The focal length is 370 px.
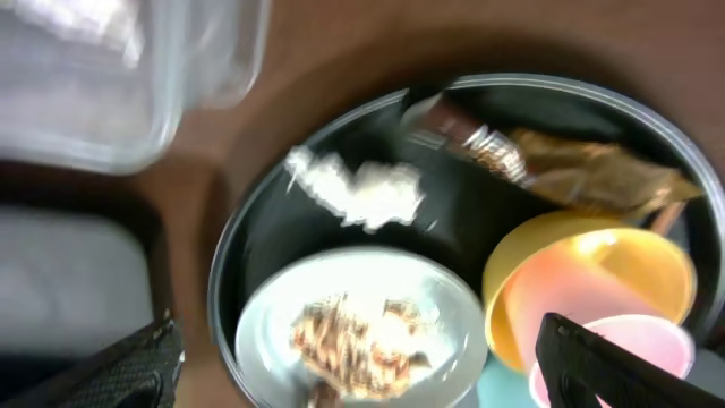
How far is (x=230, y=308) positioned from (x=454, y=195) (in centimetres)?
17.7

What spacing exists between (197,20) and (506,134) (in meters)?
0.180

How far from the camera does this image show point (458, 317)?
0.911 feet

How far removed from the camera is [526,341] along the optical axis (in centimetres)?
20.0

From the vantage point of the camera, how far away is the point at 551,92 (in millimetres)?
195

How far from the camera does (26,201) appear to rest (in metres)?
0.239

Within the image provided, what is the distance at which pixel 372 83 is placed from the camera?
0.209 metres

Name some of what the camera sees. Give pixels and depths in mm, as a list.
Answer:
- crumpled white tissue (363, 194): 202 mm
- grey bowl (363, 333): 272 mm
- brown wrapper (568, 164): 208 mm

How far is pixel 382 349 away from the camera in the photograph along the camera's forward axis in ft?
0.913

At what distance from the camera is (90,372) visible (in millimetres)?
65

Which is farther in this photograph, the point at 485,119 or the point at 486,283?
the point at 486,283

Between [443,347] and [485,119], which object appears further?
[443,347]

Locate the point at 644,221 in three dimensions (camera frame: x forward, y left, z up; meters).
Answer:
(0.244, -0.188, -0.011)

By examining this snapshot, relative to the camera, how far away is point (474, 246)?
0.833 ft

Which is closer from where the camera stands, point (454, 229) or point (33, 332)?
point (454, 229)

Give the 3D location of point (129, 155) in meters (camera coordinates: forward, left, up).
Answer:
(0.226, 0.145, 0.030)

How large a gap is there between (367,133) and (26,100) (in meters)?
0.197

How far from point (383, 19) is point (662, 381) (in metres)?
0.189
